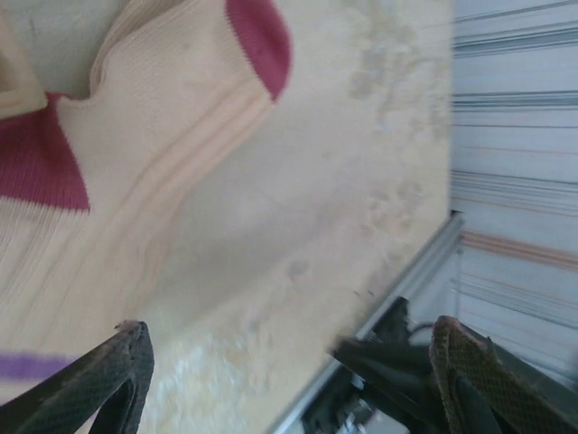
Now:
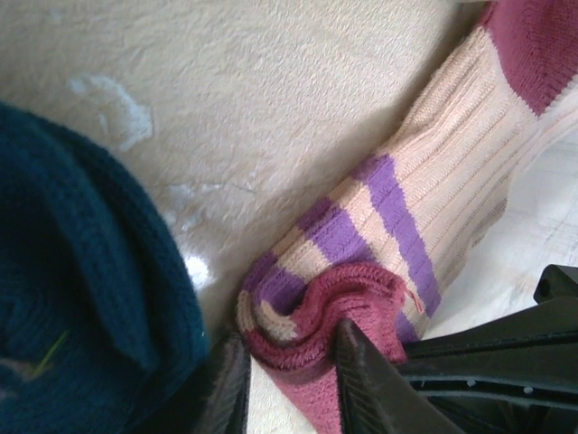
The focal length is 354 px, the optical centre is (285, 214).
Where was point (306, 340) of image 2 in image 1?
out of view
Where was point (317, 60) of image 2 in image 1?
out of view
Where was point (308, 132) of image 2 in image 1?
out of view
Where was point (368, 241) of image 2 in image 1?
out of view
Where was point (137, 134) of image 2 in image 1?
out of view
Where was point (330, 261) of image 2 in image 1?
out of view
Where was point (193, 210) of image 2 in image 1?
out of view
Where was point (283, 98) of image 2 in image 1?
out of view
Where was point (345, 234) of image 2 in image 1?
out of view
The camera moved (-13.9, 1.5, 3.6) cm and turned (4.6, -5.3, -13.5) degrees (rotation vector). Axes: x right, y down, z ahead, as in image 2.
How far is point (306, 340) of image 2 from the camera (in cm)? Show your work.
Same point in image 1: out of view, so can't triangulate
Estimated depth: about 8.9 cm
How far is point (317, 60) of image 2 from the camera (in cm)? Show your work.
Same point in image 1: out of view, so can't triangulate
Estimated depth: about 8.5 cm
